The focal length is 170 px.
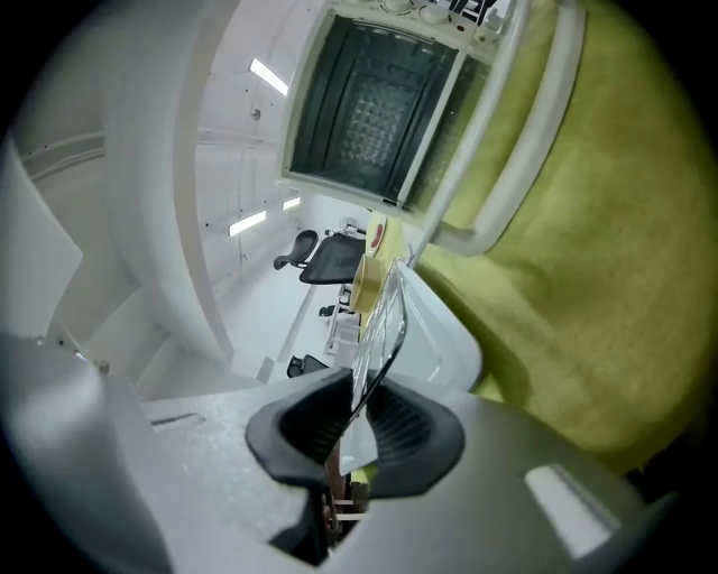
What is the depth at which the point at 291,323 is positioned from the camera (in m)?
3.190

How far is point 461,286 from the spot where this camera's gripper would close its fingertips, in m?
0.111

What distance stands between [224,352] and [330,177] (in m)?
2.736

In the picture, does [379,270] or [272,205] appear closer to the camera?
[379,270]

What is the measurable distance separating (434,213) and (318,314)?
3.726 m

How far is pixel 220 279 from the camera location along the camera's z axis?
2.906m

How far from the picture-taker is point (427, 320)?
0.162 meters

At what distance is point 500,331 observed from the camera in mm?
86

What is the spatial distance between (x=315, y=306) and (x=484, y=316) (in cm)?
384.4

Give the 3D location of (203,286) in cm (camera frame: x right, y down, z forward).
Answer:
(-157.7, -3.2, 133.1)

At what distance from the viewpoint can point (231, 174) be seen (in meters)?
2.345

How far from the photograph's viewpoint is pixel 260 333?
2.774 metres

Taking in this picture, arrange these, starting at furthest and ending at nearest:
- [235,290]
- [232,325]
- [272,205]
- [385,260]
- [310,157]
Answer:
1. [272,205]
2. [235,290]
3. [232,325]
4. [385,260]
5. [310,157]

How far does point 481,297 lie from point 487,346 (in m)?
0.036

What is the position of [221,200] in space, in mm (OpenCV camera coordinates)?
(-2573, -1649, 2375)

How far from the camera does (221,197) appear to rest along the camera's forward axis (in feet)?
7.726

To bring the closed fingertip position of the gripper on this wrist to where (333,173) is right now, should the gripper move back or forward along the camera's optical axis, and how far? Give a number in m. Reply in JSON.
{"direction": "forward", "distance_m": 0.179}

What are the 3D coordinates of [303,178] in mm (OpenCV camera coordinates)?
(-108, -206, 272)

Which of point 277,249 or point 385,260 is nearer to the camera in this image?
point 385,260

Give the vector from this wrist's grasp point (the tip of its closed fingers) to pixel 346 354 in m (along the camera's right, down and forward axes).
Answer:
(-0.280, 1.165, 2.923)

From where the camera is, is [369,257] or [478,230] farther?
[369,257]

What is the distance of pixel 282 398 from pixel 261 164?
474.3 cm

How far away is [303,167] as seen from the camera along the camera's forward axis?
276mm

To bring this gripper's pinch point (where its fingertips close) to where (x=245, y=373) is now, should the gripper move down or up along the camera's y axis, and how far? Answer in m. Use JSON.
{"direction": "down", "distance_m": 1.183}

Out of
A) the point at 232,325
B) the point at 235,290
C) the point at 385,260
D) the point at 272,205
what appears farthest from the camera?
the point at 272,205

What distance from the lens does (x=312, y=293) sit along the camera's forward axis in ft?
13.118

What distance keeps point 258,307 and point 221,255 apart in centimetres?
131.6
